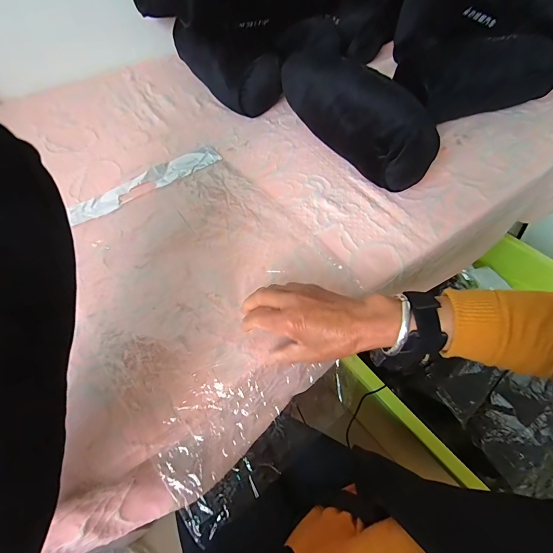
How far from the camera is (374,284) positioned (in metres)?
0.418

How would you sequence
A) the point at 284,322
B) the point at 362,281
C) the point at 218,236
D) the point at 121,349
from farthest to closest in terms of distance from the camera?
the point at 218,236 → the point at 362,281 → the point at 121,349 → the point at 284,322

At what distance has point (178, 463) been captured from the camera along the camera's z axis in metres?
0.318

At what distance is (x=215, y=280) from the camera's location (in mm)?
428

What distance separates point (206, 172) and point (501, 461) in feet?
2.332

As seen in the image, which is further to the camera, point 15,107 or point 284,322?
point 15,107

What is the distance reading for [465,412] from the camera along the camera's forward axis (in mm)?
615

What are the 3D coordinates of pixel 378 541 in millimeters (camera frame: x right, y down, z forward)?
(78, 203, 248)

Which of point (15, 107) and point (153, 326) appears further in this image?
point (15, 107)

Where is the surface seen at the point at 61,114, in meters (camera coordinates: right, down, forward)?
(-0.437, -0.330, 0.657)

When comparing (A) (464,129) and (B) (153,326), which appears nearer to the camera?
(B) (153,326)

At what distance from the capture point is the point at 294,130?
60.7 centimetres

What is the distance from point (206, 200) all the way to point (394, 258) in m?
0.289

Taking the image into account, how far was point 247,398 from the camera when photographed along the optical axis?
353mm

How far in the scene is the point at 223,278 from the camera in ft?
1.411

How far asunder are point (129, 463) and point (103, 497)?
0.064 metres

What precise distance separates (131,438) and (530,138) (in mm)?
758

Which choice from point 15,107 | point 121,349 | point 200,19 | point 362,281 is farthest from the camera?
point 15,107

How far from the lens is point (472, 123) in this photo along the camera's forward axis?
0.608 m

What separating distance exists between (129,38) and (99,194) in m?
0.622

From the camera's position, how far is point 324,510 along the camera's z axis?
38.9 cm

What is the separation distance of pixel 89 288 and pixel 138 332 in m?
0.101

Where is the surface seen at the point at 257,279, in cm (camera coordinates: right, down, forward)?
(-2.6, 0.4, 43.0)
